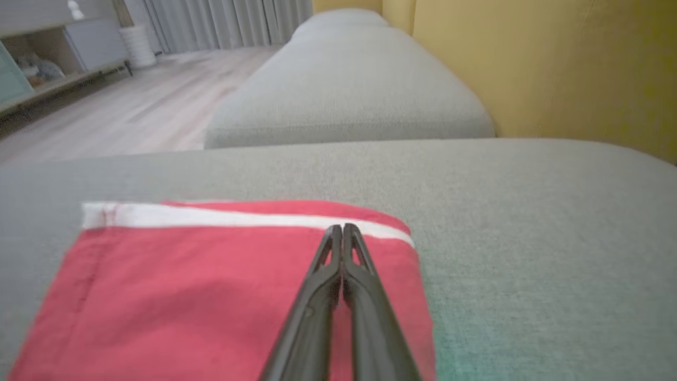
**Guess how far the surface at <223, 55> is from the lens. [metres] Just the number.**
2.773

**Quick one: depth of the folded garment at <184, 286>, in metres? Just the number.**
0.103

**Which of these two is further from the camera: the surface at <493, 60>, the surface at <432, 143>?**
surface at <493, 60>

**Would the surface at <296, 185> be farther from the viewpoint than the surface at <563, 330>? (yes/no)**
yes

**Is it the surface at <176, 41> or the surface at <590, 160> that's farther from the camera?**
surface at <176, 41>

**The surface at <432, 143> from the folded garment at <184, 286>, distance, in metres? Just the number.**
0.289

